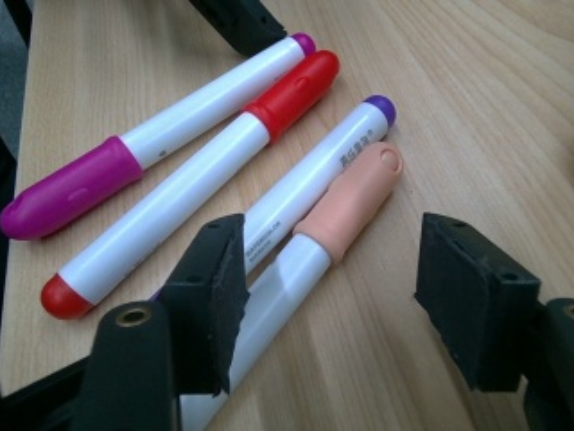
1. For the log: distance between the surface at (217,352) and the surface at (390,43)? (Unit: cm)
16.3 centimetres
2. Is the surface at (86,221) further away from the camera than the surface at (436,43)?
no
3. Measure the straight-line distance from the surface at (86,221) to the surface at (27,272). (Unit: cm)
2.4 centimetres
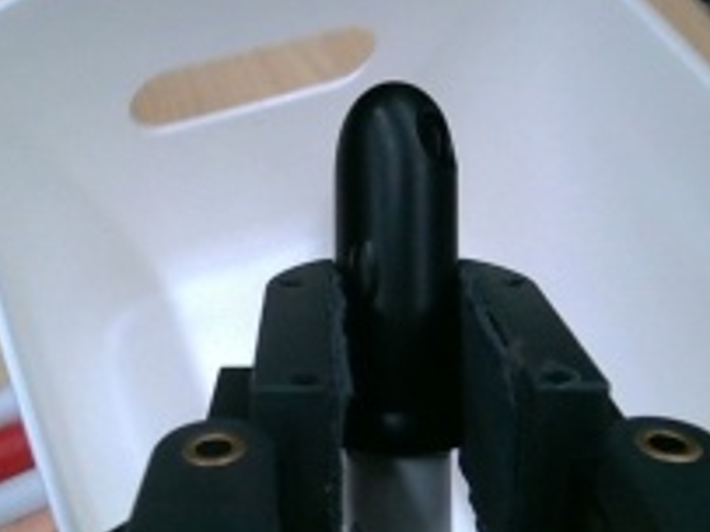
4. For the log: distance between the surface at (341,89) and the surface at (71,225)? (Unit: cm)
10.1 centimetres
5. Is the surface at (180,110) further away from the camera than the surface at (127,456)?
yes
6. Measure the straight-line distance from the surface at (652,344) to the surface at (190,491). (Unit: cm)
21.5 centimetres
